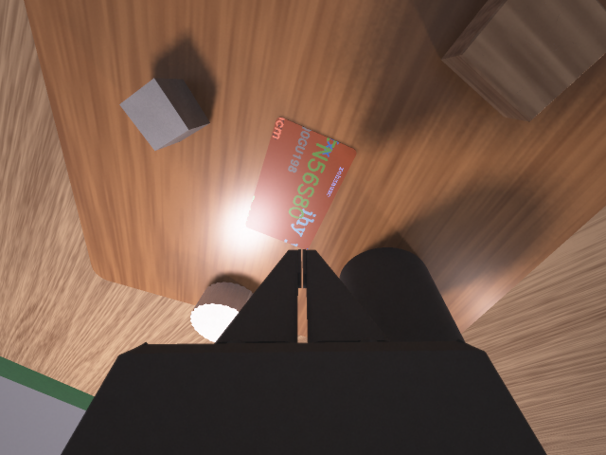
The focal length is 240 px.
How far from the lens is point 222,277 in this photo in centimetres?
21.9

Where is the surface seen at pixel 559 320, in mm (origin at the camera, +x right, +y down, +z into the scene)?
(224, 82, 206)

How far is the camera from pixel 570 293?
0.189 meters

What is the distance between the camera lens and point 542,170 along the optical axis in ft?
0.468

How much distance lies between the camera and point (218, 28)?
12.4cm

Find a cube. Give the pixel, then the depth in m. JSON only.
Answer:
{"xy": [165, 112], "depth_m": 0.123}

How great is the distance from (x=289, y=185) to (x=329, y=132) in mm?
43

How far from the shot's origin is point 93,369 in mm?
352

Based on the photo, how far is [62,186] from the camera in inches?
7.40

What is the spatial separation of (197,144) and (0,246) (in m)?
0.253

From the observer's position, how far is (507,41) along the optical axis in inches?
3.87

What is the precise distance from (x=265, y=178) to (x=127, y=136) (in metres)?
0.097

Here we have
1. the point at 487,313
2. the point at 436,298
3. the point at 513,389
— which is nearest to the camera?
the point at 436,298

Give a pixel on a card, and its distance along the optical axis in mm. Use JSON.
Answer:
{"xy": [297, 183], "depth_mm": 163}

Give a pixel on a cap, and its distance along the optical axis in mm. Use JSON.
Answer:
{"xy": [218, 308], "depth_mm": 203}

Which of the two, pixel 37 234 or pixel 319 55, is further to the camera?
pixel 37 234

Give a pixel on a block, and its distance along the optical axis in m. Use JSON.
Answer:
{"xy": [527, 51], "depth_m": 0.099}

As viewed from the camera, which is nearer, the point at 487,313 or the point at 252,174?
the point at 252,174

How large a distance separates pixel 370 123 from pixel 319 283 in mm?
102

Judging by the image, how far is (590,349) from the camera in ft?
0.720

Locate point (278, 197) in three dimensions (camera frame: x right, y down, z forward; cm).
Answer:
(-1.7, -2.2, 17.0)
